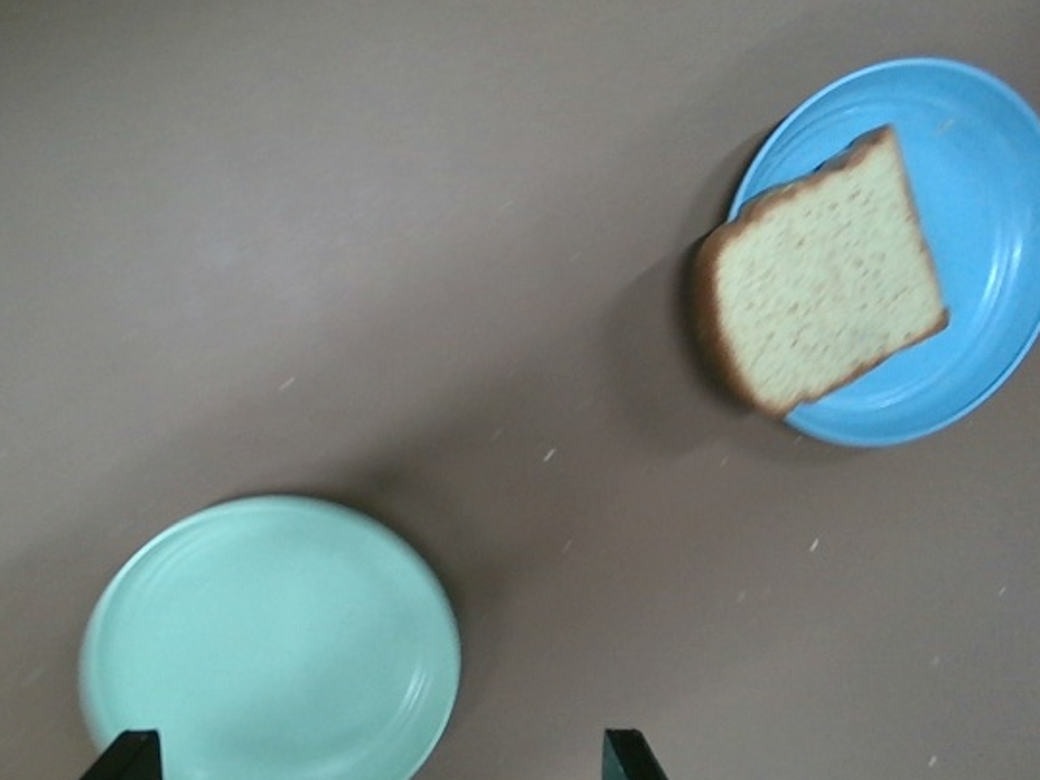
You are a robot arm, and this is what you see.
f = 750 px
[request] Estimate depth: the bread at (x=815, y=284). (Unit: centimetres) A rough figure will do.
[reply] 38 cm.
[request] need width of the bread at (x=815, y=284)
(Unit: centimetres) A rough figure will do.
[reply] 13 cm.
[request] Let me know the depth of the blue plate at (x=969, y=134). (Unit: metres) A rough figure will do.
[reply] 0.40 m.
